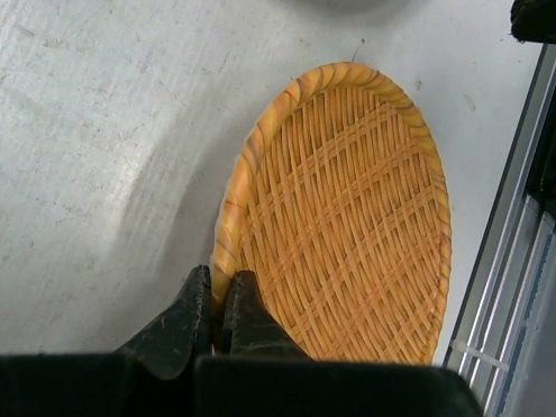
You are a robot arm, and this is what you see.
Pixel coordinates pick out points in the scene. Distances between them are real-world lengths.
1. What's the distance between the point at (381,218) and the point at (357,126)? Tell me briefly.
Somewhere around 1.9 in.
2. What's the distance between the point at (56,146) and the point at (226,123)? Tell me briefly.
Somewhere around 2.8 in.
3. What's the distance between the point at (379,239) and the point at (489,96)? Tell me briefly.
Somewhere around 6.0 in.
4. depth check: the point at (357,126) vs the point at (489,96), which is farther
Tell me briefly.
The farther one is the point at (489,96).
